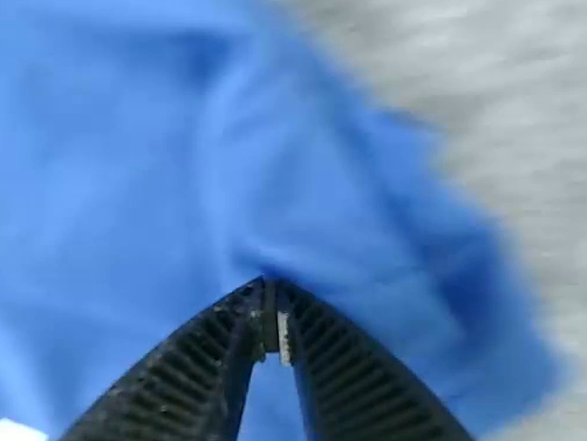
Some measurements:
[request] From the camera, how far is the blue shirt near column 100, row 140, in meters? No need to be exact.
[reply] About 0.14 meters from the camera.
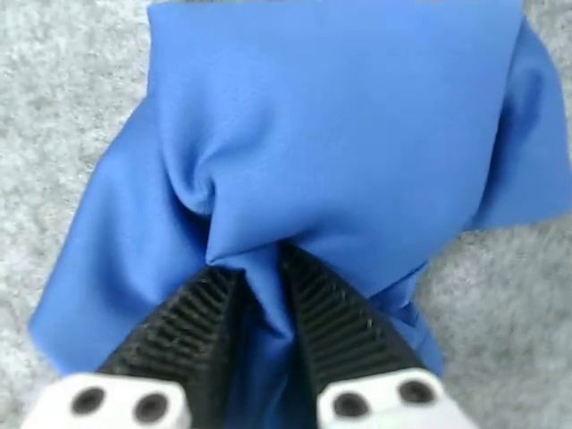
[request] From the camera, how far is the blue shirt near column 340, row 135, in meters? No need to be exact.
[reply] About 0.11 meters from the camera.
